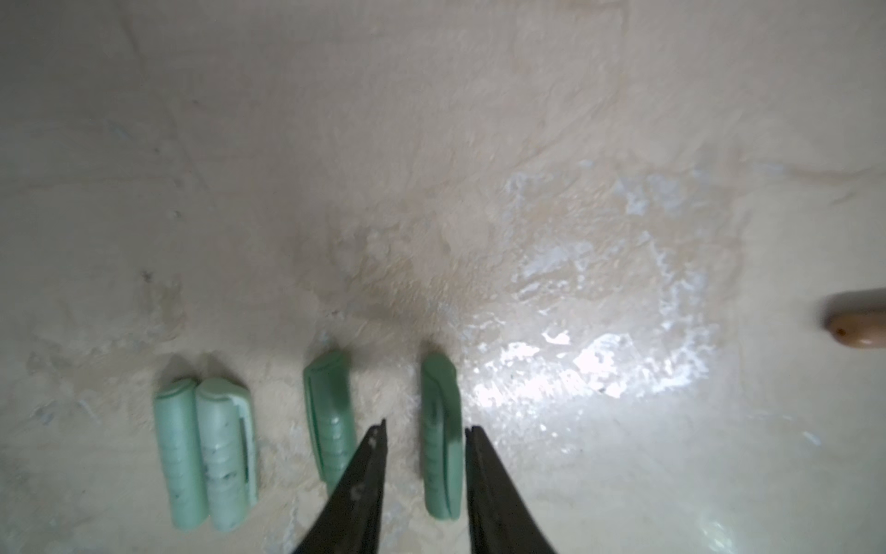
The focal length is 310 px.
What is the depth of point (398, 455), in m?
0.123
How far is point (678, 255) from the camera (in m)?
0.099
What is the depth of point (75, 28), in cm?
8.9
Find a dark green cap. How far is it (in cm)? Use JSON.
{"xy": [441, 460], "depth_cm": 10.9}
